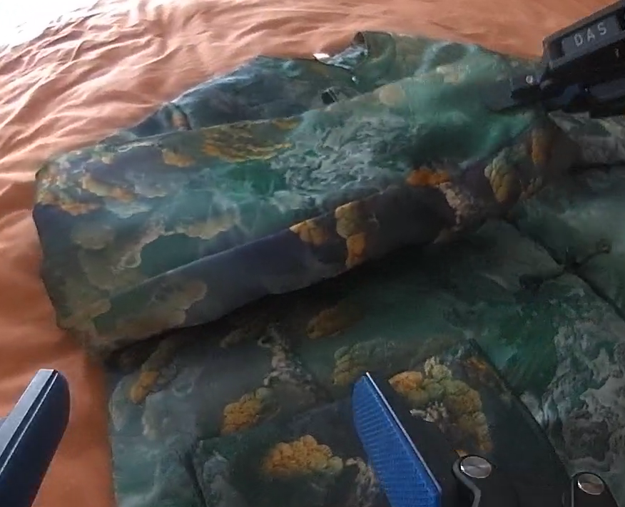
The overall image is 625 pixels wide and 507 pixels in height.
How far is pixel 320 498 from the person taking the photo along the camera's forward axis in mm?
155

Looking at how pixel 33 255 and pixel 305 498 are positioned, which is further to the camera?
pixel 33 255

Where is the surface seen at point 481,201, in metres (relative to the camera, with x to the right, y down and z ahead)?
(0.096, -0.029, 0.235)

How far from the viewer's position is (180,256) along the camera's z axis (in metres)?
0.227

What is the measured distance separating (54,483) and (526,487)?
0.203m

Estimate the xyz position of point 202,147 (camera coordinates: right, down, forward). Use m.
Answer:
(-0.078, -0.077, 0.306)

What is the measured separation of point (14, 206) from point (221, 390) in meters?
0.287

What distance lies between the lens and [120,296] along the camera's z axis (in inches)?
8.71

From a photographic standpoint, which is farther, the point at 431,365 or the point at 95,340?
the point at 95,340

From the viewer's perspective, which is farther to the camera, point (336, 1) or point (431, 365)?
point (336, 1)

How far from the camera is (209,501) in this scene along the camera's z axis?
0.156m

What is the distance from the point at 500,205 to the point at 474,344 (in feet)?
0.289

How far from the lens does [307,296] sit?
0.237 m

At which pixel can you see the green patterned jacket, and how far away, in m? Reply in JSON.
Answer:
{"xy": [461, 431], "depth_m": 0.163}

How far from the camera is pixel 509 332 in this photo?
197mm

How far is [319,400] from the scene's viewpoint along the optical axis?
182 mm

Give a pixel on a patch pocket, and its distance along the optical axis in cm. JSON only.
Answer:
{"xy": [283, 501], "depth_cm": 15.5}

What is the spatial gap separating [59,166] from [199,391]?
22.1cm

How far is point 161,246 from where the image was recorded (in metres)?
0.233
